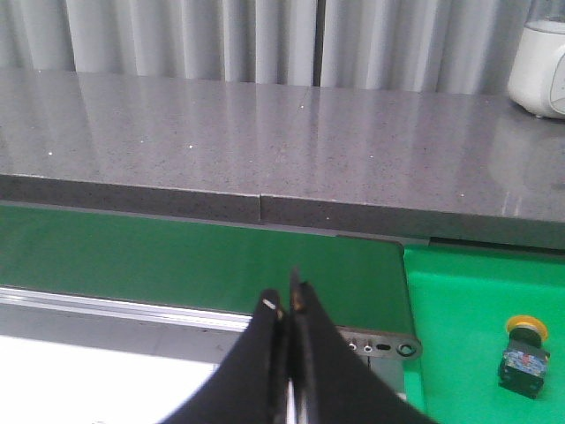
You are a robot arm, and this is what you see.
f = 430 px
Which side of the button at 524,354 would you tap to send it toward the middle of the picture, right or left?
right

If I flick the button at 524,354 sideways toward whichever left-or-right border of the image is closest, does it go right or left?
right

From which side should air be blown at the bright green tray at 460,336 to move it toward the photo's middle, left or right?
right

